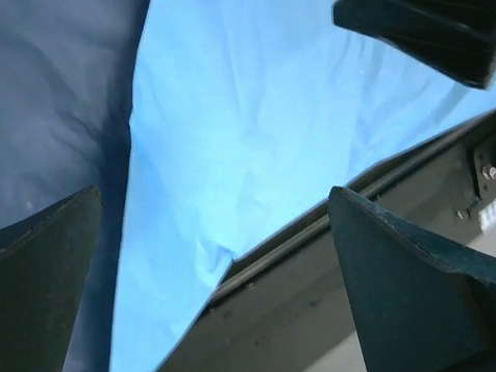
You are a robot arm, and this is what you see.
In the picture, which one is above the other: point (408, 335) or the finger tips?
The finger tips
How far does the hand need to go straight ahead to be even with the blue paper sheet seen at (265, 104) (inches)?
5.2 inches
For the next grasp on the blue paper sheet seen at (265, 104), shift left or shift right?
Right
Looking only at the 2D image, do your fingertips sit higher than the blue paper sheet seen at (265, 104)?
No
